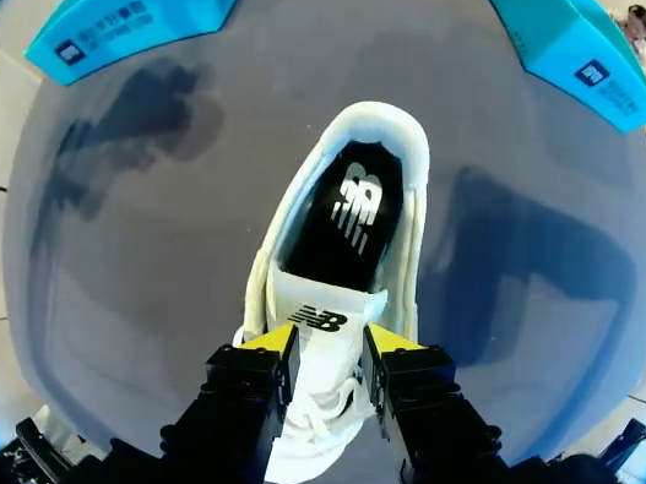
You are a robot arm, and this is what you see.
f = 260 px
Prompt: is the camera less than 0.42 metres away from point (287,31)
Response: Yes

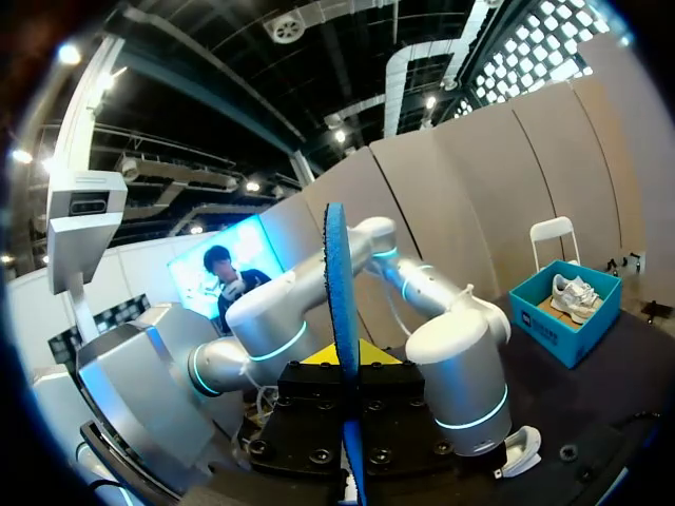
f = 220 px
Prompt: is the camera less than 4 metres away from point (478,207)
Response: Yes

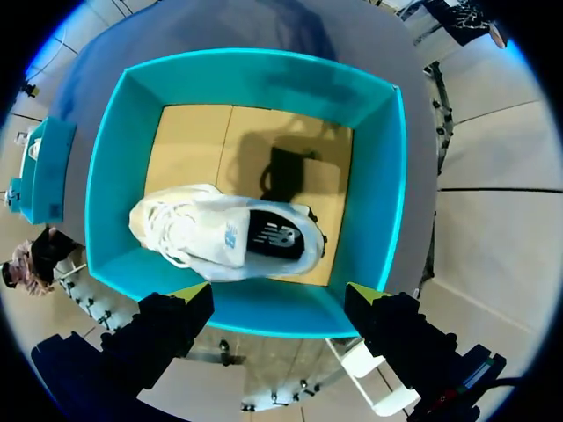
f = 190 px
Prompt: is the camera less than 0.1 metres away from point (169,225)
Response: No

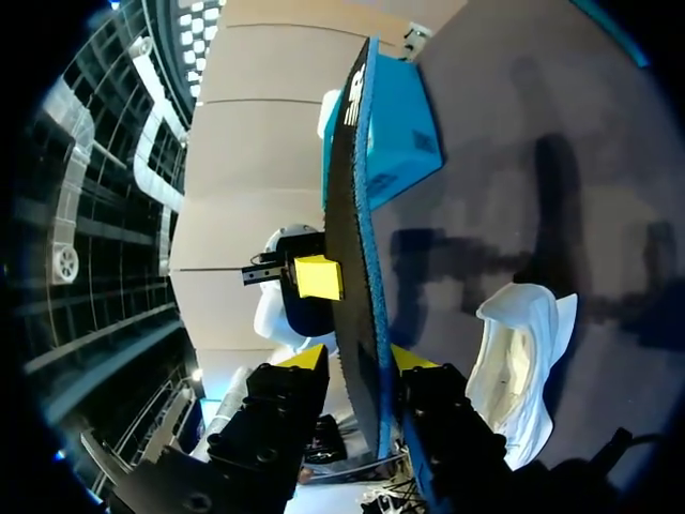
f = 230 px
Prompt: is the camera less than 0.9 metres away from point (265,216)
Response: No

